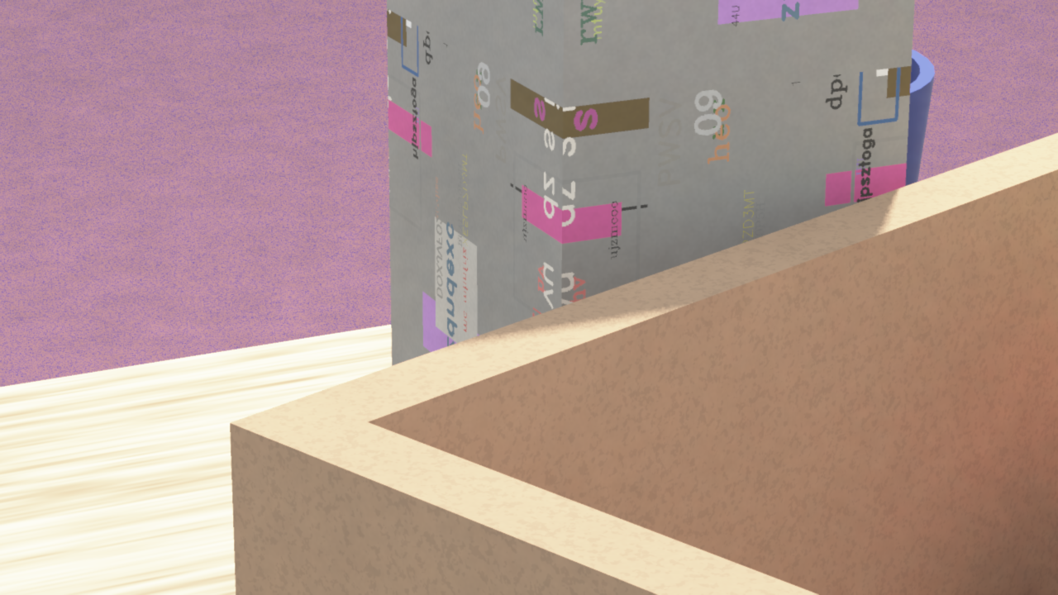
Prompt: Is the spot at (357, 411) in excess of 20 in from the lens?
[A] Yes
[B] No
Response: B

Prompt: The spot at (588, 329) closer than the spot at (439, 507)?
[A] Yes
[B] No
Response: B

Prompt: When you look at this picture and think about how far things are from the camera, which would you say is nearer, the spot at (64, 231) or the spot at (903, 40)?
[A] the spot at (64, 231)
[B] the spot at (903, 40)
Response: B

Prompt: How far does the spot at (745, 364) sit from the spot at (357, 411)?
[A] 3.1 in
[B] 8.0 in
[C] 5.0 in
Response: A

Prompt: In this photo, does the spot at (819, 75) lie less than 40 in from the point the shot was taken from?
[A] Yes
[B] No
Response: A

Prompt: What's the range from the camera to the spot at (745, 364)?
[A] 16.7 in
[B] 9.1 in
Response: A

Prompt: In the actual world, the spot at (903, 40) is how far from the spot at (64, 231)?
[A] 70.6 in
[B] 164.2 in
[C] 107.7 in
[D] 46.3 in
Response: C

